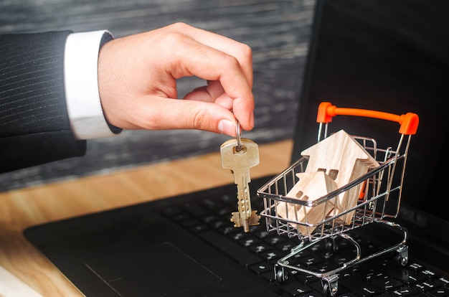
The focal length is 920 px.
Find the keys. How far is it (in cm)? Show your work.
Location: (240, 169)
Edges: (237, 122), (246, 231)
Apparent size = √((246 − 237)² + (231 − 122)²) = 109 px
Actual size ≈ 7.0 cm
Distance from the camera = focal length × actual size / apparent size = 920 × 7.0 / 109 = 59.1 cm
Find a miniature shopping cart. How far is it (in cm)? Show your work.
Location: (331, 205)
Edges: (275, 277), (417, 116)
Apparent size = √((417 − 275)² + (277 − 116)²) = 215 px
Actual size ≈ 14.0 cm
Distance from the camera = focal length × actual size / apparent size = 920 × 14.0 / 215 = 59.9 cm
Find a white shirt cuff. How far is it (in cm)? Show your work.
Location: (84, 85)
Edges: (79, 33), (88, 138)
Apparent size = √((88 − 79)² + (138 − 33)²) = 105 px
Actual size ≈ 7.8 cm
Distance from the camera = focal length × actual size / apparent size = 920 × 7.8 / 105 = 68.3 cm
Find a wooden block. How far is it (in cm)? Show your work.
Location: (341, 166)
Edges: (329, 135), (351, 220)
Apparent size = √((351 − 329)² + (220 − 135)²) = 88 px
Actual size ≈ 5.6 cm
Distance from the camera = focal length × actual size / apparent size = 920 × 5.6 / 88 = 58.5 cm
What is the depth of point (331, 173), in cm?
58.9
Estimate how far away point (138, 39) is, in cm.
66.1
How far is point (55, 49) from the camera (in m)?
0.684
